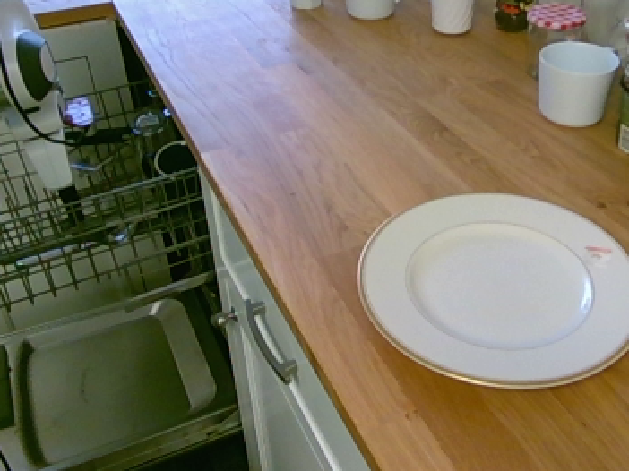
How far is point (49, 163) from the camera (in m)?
0.934
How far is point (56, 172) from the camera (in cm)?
94.1
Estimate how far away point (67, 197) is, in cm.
103.5
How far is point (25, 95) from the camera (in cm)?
85.6
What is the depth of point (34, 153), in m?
0.923
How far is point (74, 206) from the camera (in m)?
1.050
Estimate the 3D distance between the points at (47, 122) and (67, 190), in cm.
14.4
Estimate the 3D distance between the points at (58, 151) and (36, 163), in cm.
3.2
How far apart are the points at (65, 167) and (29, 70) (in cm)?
15.8
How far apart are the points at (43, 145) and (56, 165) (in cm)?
3.1
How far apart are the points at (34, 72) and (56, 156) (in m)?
0.138
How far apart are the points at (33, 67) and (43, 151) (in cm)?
13.5
